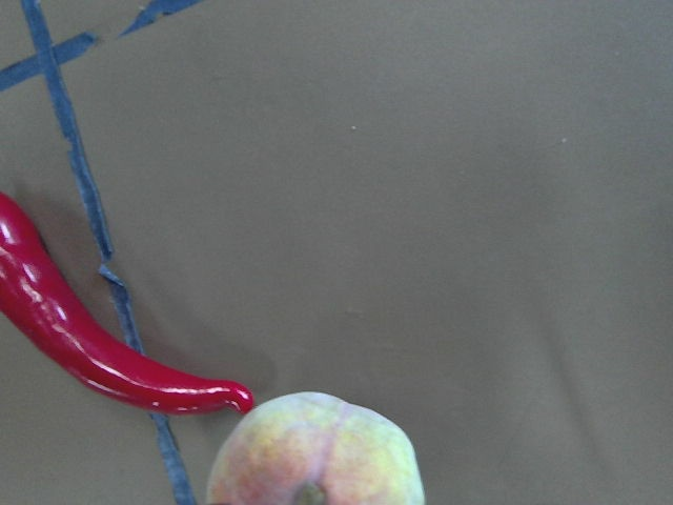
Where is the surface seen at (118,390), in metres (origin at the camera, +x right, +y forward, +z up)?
(-0.099, 0.218, -0.063)

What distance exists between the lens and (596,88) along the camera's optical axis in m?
0.204

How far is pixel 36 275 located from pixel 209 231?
0.082 meters

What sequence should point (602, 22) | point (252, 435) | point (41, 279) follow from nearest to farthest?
point (252, 435), point (602, 22), point (41, 279)

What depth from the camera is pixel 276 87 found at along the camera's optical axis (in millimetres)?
227

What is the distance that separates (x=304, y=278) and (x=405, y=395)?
7.0 cm

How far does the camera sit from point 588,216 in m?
0.206

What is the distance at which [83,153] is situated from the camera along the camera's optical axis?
0.800ft

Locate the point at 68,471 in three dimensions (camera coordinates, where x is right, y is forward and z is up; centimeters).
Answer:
(-13.8, 24.9, -11.4)

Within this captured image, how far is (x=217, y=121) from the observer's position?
0.761 feet

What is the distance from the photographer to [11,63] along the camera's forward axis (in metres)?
0.250

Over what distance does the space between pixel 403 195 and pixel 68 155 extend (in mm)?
169

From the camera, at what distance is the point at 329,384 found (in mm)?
226

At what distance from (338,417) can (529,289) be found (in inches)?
3.87

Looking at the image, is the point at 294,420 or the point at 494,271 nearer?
the point at 294,420

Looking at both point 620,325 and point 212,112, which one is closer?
point 620,325

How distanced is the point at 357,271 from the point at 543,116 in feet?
0.344

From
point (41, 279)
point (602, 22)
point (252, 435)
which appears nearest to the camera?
point (252, 435)

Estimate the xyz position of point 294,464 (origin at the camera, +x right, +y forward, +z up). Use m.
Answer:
(-0.015, 0.172, -0.075)

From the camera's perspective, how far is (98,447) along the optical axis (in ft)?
0.807

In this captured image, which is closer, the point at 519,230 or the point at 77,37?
the point at 519,230

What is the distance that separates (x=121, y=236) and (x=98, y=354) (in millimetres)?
58

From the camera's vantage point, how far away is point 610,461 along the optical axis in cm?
20.7
